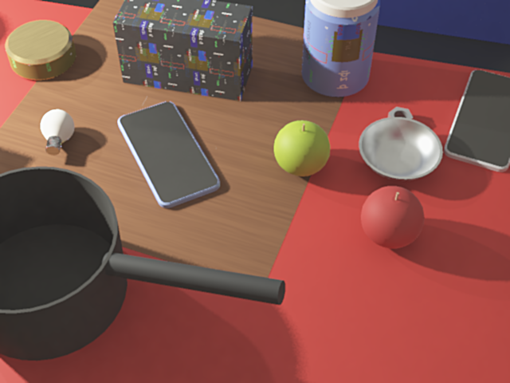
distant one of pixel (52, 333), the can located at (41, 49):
the can located at (41, 49)
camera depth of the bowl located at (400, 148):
943 mm
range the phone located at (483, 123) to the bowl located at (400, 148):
111 mm
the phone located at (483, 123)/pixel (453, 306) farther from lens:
the phone located at (483, 123)
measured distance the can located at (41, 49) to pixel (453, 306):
590 mm
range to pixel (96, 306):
754 mm
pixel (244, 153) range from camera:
943 mm
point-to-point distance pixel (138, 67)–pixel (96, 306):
354 mm
